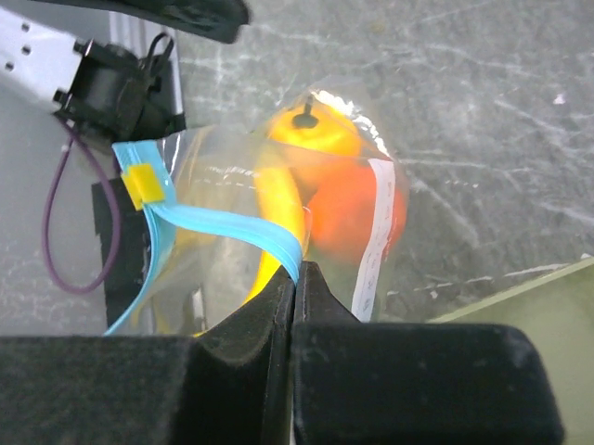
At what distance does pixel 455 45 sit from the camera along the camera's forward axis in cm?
46.2

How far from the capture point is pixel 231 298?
0.450 metres

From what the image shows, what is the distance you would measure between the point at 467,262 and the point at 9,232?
55.5 centimetres

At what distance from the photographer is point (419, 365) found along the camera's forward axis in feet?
0.105

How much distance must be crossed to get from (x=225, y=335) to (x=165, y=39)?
53.6cm

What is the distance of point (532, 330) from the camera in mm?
402

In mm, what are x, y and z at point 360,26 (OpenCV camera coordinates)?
(78, -240, 487)

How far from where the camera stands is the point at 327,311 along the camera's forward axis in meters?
0.094

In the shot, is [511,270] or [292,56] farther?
[292,56]

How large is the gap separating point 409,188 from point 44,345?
1.443 feet

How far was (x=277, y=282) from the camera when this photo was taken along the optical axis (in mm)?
118

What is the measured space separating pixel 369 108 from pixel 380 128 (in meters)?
0.028

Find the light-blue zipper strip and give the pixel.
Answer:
(221, 227)

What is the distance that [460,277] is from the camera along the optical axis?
1.386 feet

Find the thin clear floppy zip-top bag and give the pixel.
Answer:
(213, 175)

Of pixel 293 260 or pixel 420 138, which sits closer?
pixel 293 260

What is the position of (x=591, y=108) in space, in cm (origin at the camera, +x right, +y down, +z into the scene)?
(32.6, -12.7, 42.5)

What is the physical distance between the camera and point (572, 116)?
0.427m

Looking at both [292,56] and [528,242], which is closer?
[528,242]
